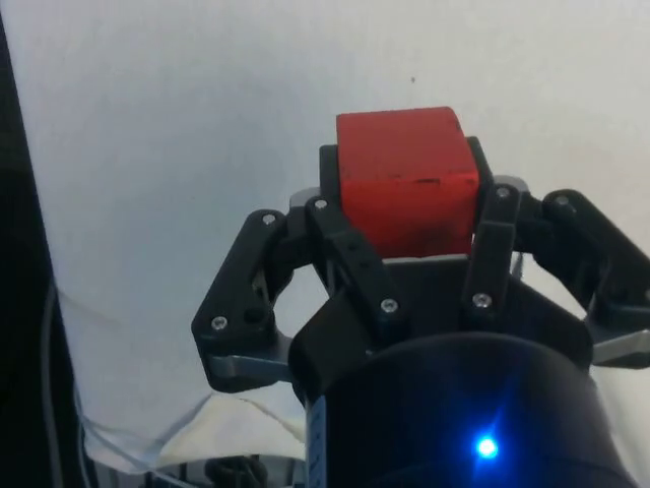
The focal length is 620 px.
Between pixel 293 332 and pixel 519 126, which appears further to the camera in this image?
pixel 293 332

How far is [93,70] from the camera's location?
1.361 ft

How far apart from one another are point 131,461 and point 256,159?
40.7cm

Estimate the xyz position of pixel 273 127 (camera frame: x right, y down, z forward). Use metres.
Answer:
(-0.037, -0.089, 0.433)

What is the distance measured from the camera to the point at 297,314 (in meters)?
0.55

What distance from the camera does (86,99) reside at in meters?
0.43

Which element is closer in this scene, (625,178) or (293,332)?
(625,178)

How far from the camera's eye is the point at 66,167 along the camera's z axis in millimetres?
462

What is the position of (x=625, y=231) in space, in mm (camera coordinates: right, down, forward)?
(225, -18, 471)

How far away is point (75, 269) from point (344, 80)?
0.28 meters

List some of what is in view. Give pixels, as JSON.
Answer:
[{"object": "red cube", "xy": [406, 178]}]

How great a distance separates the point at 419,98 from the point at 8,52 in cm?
27.5

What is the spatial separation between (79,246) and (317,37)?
0.26 m

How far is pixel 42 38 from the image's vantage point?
15.87 inches

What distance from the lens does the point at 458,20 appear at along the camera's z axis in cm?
38.1

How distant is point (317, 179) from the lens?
0.46m

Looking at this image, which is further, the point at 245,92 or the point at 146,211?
the point at 146,211

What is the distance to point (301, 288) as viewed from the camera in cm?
52.7
